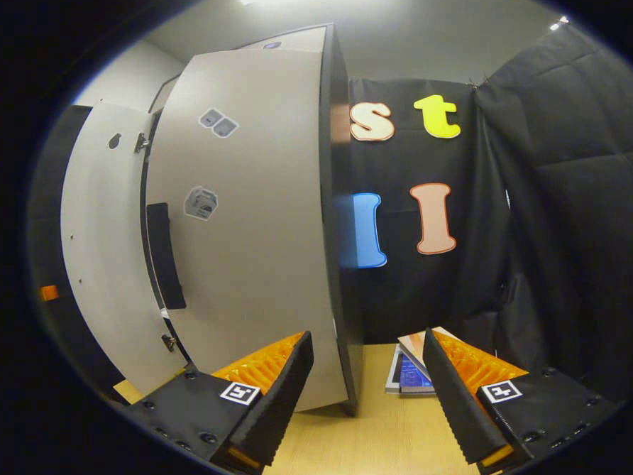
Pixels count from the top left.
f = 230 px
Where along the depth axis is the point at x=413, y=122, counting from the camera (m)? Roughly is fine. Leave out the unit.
0.77
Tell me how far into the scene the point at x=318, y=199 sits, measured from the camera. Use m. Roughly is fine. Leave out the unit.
0.31
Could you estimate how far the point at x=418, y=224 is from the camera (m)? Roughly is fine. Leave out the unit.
0.78
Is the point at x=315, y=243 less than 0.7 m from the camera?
yes
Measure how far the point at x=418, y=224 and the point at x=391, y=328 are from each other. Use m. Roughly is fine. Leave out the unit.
0.49
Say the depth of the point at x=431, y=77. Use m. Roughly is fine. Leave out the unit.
0.76
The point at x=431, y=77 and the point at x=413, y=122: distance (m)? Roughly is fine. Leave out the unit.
0.41
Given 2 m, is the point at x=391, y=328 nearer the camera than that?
yes
